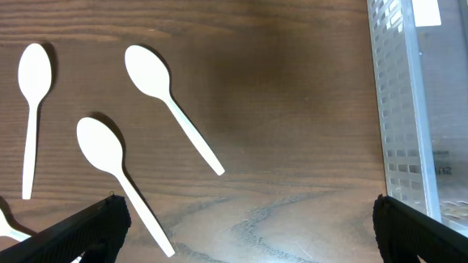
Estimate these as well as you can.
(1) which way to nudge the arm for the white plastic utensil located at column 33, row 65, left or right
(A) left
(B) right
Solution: A
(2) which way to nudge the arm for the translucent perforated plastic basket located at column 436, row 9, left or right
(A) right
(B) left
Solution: A
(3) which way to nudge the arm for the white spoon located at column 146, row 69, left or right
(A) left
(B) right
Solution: A
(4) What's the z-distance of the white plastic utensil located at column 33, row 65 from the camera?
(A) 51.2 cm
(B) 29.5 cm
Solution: B
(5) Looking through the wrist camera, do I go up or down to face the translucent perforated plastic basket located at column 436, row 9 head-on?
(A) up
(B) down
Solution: A
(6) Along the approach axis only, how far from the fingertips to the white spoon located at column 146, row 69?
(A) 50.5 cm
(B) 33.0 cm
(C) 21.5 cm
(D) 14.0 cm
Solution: C
